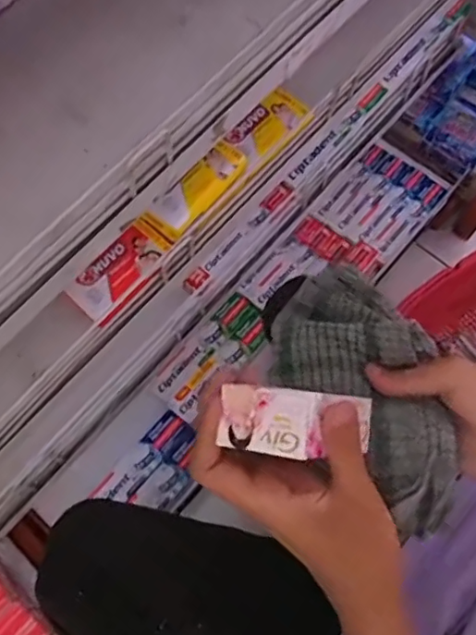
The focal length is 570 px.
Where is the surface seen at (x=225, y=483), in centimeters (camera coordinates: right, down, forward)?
(-0.7, 9.3, 31.7)

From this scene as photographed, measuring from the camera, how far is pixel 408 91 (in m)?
0.75

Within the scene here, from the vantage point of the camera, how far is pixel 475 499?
397mm

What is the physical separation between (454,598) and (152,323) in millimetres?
382

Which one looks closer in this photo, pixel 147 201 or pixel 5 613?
pixel 147 201

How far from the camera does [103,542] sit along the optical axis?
59.3 cm

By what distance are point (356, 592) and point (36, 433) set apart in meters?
0.39

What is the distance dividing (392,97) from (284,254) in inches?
12.14

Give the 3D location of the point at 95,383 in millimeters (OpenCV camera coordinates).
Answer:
(-155, 72, 615)

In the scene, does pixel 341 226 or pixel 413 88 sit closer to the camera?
pixel 413 88

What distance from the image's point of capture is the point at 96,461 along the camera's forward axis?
835 millimetres

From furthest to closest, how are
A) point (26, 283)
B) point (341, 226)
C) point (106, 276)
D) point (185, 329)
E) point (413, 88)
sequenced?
point (341, 226), point (413, 88), point (185, 329), point (106, 276), point (26, 283)

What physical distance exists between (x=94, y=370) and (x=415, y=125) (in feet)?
2.54

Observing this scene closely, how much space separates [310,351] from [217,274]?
28.3 cm

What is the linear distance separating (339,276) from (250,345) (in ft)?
1.63

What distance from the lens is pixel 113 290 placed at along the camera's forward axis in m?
0.49

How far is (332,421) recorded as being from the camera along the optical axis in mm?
306

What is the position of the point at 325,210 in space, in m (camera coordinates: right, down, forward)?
(0.149, -0.183, 0.976)

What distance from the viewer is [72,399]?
1.975ft

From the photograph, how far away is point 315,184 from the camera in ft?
2.31

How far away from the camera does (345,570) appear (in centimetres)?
31.1

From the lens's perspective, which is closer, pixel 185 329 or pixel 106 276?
pixel 106 276

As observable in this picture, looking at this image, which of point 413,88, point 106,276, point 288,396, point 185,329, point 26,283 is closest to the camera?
point 288,396
